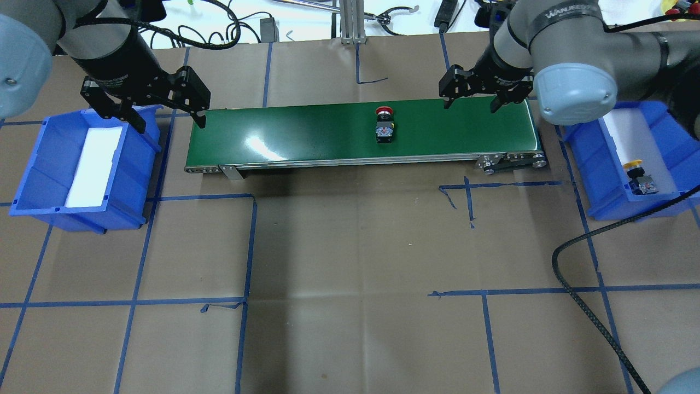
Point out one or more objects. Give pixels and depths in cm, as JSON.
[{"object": "yellow push button", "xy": [641, 184], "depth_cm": 79.6}, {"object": "black power adapter", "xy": [269, 29], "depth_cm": 120.9}, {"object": "aluminium frame post", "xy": [351, 12], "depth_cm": 97.4}]
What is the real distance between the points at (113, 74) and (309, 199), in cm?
50.2
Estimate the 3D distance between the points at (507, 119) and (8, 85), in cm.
84.5
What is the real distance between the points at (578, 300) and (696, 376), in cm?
64.9
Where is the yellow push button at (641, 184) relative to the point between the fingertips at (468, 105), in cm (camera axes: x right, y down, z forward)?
38.2, 14.6, 7.7
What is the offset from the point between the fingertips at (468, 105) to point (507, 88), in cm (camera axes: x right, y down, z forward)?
2.1, 0.3, -12.4
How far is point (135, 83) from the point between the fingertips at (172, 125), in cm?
13.0
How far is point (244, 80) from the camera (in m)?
1.042
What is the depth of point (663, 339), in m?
0.728
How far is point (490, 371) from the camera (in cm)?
71.8
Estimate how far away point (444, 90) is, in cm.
65.0
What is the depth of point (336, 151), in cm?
85.1
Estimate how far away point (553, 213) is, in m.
0.835
